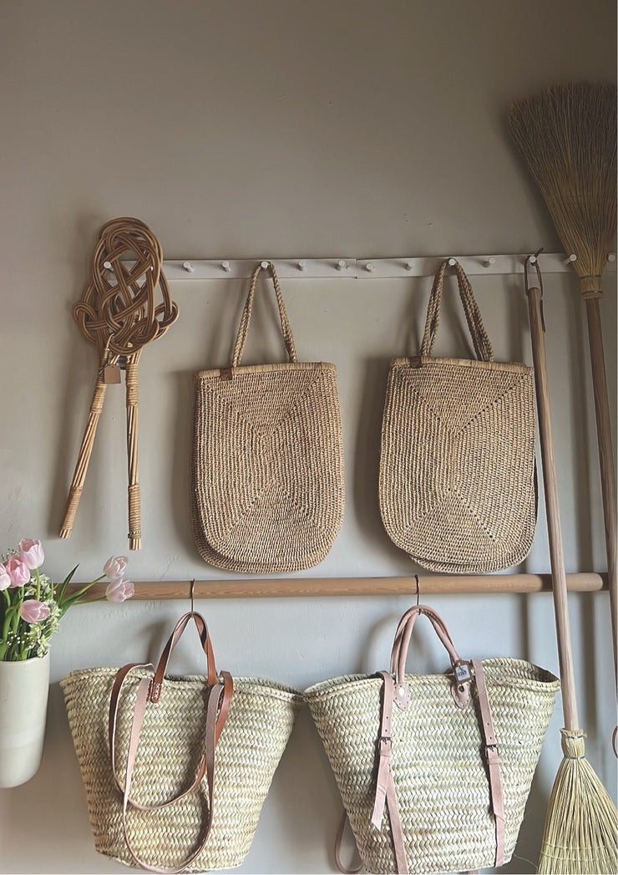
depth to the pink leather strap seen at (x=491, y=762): 1.63m
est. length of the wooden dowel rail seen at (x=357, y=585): 1.02m
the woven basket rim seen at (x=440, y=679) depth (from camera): 1.70m
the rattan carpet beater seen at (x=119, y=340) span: 0.64m
